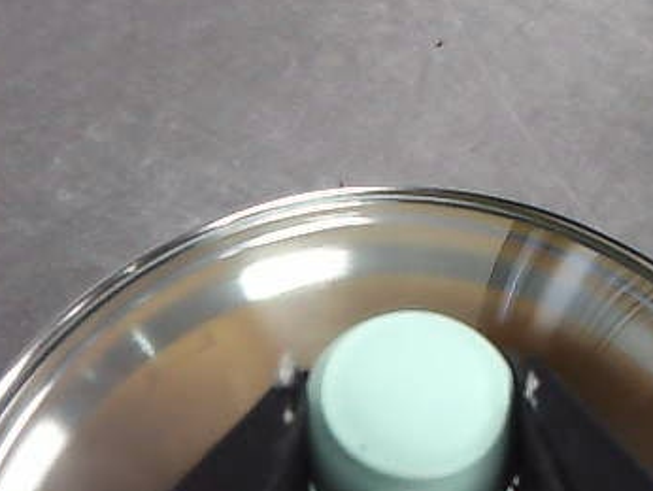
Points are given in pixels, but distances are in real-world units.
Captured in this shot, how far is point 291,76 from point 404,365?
363 millimetres

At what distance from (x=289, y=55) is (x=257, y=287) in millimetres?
313

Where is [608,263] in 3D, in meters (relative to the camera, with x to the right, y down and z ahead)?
(0.060, 0.004, 0.178)

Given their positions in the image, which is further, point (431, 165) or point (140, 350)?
point (431, 165)

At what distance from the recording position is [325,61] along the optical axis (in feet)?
1.549

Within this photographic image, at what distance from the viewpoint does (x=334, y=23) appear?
495 mm

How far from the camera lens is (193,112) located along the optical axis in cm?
44.5

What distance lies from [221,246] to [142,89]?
29.5cm

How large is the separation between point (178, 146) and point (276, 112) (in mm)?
53

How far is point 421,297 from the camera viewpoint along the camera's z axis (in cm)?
18.5

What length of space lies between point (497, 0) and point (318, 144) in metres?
0.167

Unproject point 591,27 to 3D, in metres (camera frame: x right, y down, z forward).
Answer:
(0.156, -0.128, 0.486)

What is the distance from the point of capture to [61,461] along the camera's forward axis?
0.556 feet

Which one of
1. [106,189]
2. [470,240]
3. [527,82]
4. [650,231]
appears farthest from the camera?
[527,82]

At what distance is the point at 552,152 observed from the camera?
0.418 meters

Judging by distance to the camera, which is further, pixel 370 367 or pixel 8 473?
pixel 8 473

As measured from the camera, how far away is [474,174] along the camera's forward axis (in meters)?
0.409

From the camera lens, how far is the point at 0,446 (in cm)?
16.5

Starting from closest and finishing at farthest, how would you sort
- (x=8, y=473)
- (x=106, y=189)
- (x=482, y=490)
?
(x=482, y=490) → (x=8, y=473) → (x=106, y=189)

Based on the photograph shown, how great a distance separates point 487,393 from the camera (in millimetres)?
115

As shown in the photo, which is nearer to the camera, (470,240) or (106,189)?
(470,240)

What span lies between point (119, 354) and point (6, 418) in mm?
23

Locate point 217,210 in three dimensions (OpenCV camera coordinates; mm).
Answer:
(-49, -16, 399)
